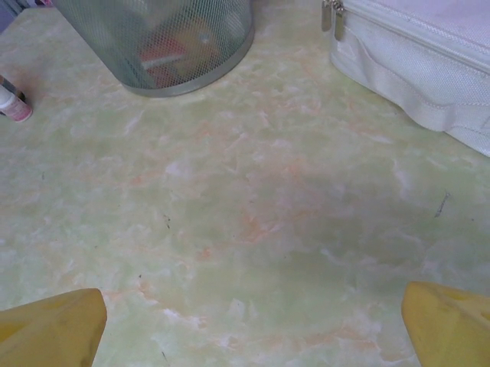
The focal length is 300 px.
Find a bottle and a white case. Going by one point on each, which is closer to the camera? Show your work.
Bottle: at (12, 106), depth ≈ 40.3 cm
White case: at (419, 53), depth ≈ 24.3 cm
Comparison: 24.3 < 40.3
Closer: white case
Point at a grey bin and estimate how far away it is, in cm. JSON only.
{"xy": [164, 47], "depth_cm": 32.3}
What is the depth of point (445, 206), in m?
0.253
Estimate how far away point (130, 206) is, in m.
0.317
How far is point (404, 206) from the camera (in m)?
0.260
